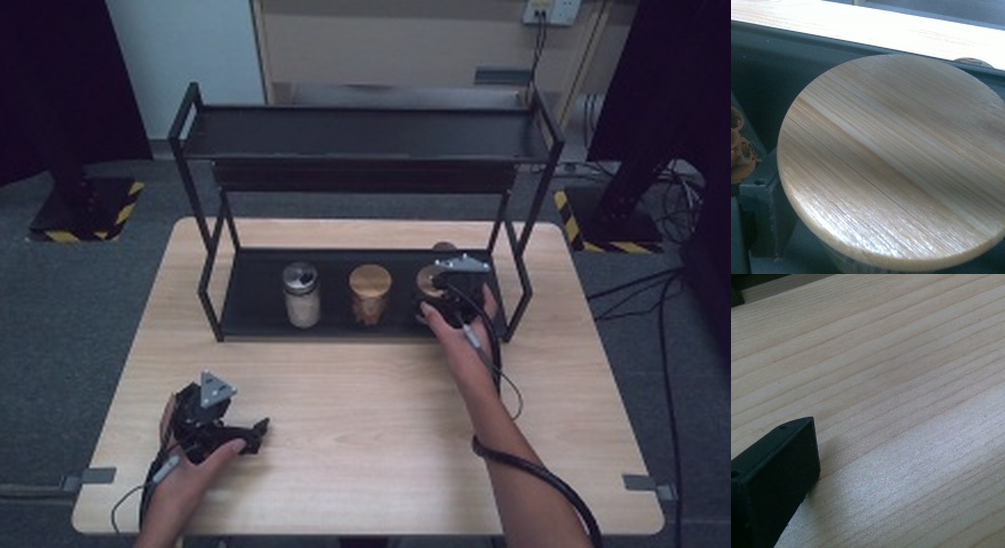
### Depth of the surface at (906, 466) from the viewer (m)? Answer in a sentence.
The camera is separated from the surface at (906, 466) by 0.089 m.

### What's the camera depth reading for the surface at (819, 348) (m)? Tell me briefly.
The depth of the surface at (819, 348) is 0.122 m.

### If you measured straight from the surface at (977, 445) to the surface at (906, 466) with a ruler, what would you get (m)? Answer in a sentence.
The distance separating the surface at (977, 445) and the surface at (906, 466) is roughly 0.028 m.

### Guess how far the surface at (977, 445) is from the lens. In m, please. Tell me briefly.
The surface at (977, 445) is at a depth of 0.088 m.

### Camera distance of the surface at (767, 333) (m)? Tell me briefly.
The surface at (767, 333) sits 0.132 m from the camera.

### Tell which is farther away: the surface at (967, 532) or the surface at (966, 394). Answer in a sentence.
Comparing the surface at (966, 394) and the surface at (967, 532), the more distant object is the surface at (966, 394).

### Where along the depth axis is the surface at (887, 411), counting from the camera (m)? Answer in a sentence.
Along the camera's viewing axis, the surface at (887, 411) is 0.101 m out.

